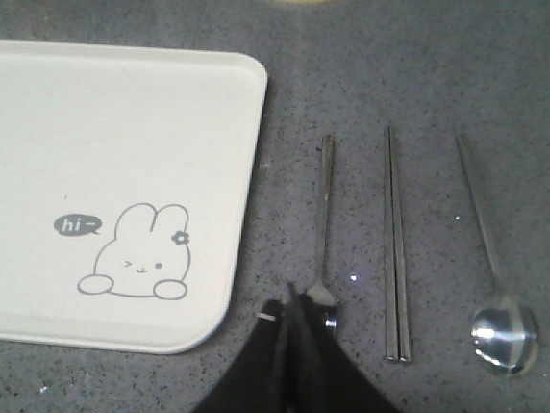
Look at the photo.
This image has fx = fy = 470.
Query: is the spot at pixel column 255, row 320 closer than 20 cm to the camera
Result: no
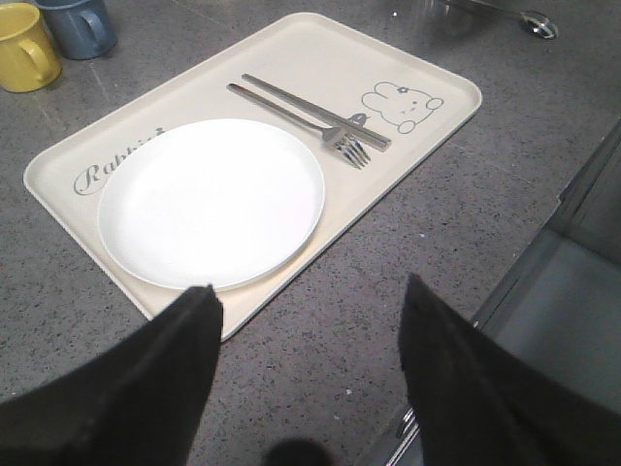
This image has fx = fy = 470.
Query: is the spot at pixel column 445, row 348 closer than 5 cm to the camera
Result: no
